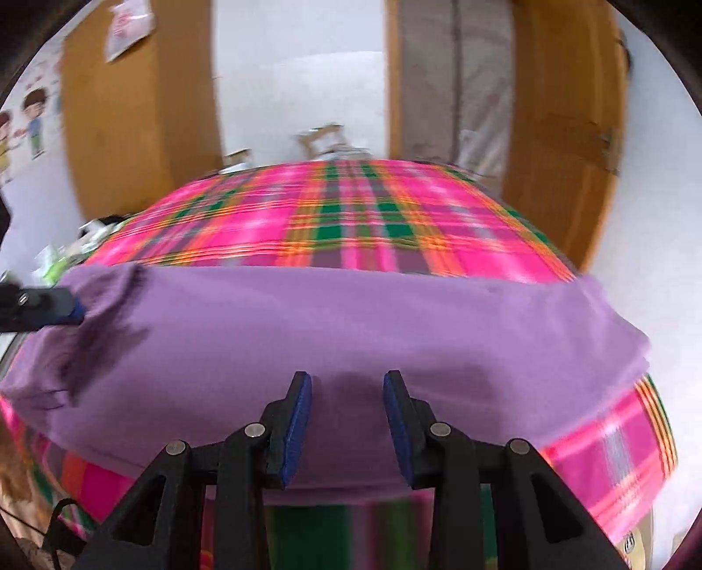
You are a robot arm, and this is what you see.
The estimated depth of the spot at (168, 350) from the camera is 154 mm.
The camera depth at the spot at (257, 387) is 140 mm.
The 3D distance between the spot at (247, 149) and the spot at (349, 204) comes to 1317 mm.
Weighing the spot at (480, 471) against the spot at (349, 204) for camera distance, the nearer is the spot at (480, 471).
Measured point to point, the spot at (168, 350) and the spot at (480, 471) are 188 mm apart.
